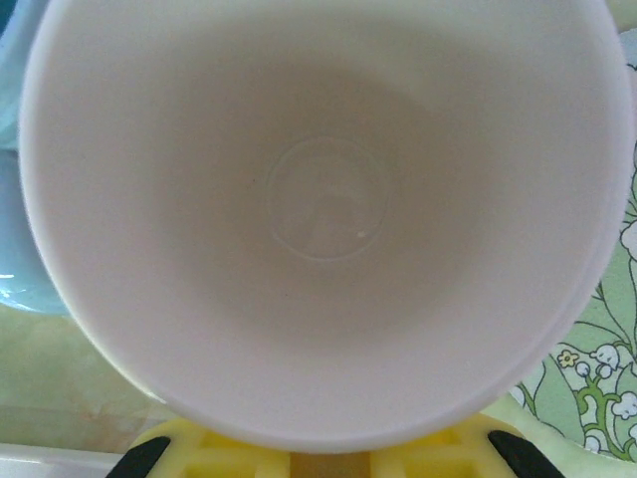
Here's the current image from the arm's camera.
Is the point at (123, 448) nearer the camera than the point at (486, 77) is? Nope.
is the point at (190, 319) nearer to camera compared to the point at (70, 416) Yep.
Check whether the distance from the camera to the point at (46, 331) exceeds 370 mm. Nope.
Work out how far the point at (284, 343) is from the camera's viewpoint. Report lengths in mm. 68 mm.
What depth would a depth sensor at the camera report for the point at (568, 358) (mm)? 158 mm.
What is the true 3D distance from the point at (123, 448) to the point at (70, 416) (mm)? 29 mm.
Measure the point at (46, 331) to the point at (568, 358), straight line. Report lengths in mm. 226 mm.
Can you measure the point at (486, 77) to the point at (190, 319) (mm)? 65 mm.
